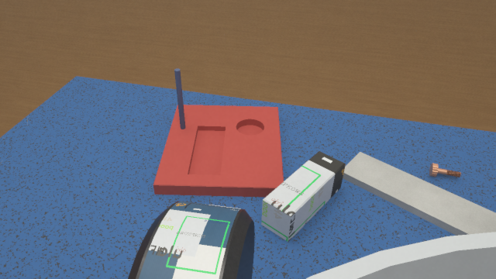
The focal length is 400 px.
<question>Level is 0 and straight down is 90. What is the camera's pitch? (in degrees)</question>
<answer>37</answer>
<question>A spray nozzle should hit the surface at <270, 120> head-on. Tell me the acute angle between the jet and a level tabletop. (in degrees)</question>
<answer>90</answer>
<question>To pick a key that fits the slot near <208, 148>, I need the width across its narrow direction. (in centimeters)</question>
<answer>2</answer>
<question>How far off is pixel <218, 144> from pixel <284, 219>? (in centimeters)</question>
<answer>10</answer>
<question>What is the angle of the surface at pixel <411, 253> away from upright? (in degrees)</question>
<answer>90</answer>
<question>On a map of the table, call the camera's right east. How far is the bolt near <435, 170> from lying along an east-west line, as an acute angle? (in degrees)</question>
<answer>16</answer>
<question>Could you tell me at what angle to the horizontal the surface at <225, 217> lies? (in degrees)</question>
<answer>23</answer>
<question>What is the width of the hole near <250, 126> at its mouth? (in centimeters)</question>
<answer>2</answer>
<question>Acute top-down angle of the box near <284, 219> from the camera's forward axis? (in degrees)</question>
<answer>40</answer>
